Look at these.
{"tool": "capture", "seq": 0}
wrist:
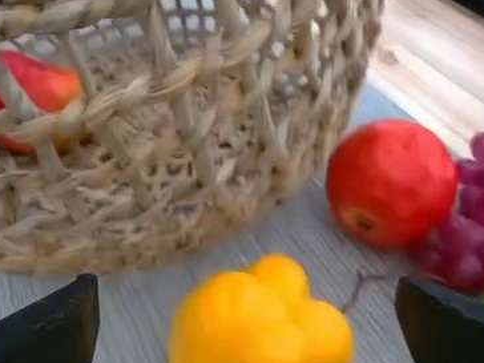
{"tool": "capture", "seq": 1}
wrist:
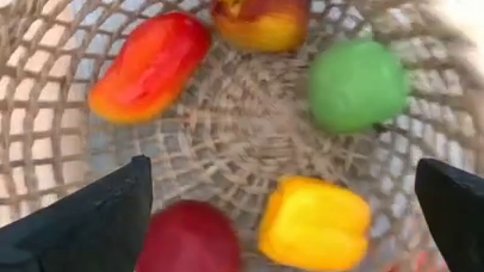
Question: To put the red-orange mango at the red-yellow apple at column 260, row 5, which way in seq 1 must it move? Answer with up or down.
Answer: Up

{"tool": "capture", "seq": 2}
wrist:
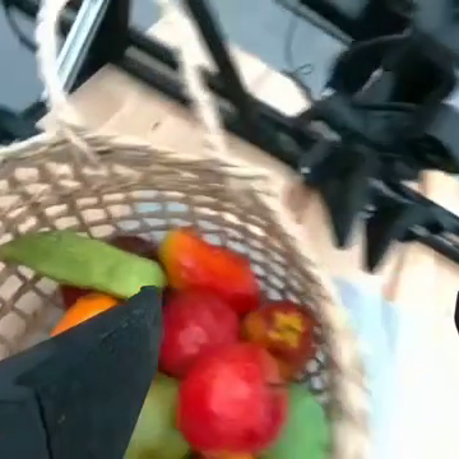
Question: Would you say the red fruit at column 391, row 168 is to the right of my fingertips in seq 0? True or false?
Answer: True

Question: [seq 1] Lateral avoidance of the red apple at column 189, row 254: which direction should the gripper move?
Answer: Right

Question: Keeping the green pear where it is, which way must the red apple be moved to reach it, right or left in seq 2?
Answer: Left

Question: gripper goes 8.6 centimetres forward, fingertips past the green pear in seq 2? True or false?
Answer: False

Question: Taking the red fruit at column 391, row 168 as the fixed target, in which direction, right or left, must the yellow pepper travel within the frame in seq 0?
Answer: Right

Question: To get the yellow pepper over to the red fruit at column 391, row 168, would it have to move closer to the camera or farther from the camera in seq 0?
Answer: Farther

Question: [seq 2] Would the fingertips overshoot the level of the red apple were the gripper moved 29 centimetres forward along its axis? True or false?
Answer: True

